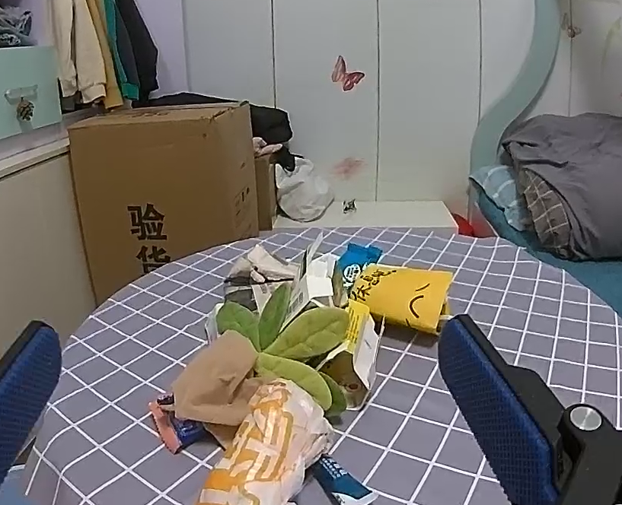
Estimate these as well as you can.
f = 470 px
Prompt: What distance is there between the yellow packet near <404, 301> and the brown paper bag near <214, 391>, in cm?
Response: About 20 centimetres.

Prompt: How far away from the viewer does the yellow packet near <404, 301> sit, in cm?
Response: It's about 43 centimetres away.

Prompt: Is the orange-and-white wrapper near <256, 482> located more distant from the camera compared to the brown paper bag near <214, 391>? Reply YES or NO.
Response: NO

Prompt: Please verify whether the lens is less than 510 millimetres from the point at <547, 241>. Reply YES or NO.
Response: NO

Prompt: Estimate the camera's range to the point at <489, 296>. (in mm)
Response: It's about 492 millimetres away.

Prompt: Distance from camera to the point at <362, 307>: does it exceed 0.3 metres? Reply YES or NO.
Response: YES

